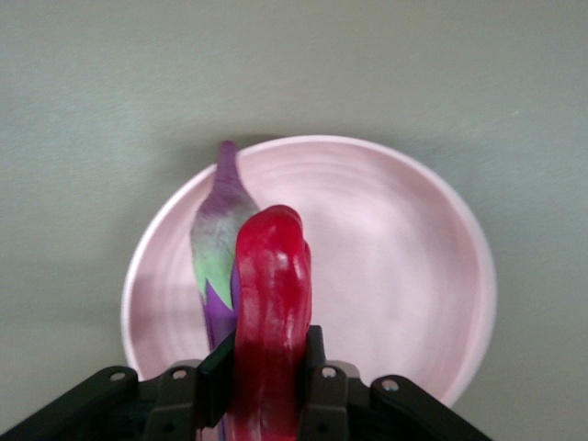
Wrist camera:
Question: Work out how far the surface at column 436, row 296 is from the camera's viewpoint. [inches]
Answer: The camera is separated from the surface at column 436, row 296 by 8.4 in.

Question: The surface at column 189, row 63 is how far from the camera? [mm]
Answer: The z-distance from the camera to the surface at column 189, row 63 is 183 mm.

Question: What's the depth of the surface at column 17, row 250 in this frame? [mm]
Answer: The surface at column 17, row 250 sits 188 mm from the camera.

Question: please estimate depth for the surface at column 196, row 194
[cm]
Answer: Looking through the camera, the surface at column 196, row 194 is about 17.4 cm away.

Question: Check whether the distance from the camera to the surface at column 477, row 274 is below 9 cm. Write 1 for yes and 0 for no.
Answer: 0

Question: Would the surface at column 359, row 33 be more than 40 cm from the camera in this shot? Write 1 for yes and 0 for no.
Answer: 0

